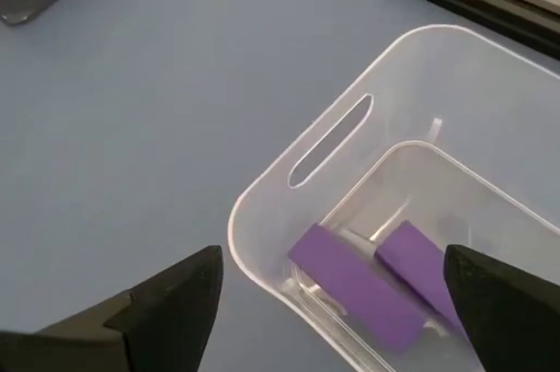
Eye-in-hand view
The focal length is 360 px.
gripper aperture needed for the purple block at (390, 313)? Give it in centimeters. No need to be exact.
About 2 cm.
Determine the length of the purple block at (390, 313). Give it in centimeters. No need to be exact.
About 7 cm.
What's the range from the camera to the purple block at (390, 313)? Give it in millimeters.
About 173 mm.
